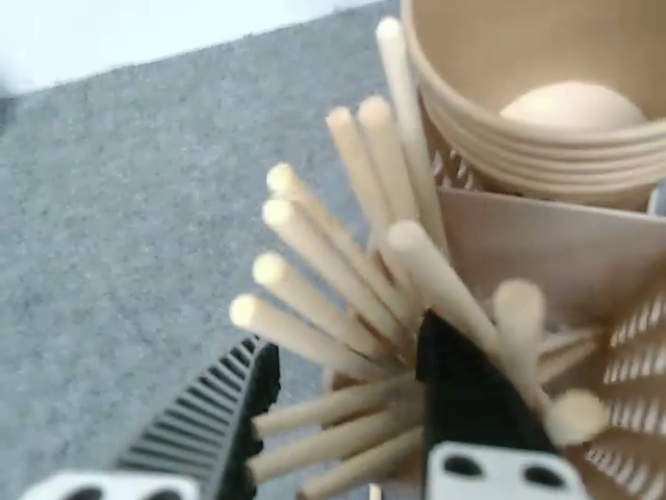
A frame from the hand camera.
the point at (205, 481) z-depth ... 7.6 cm
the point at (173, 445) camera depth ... 8.3 cm
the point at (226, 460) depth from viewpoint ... 8.0 cm
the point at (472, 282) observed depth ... 22.1 cm
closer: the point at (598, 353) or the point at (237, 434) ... the point at (237, 434)
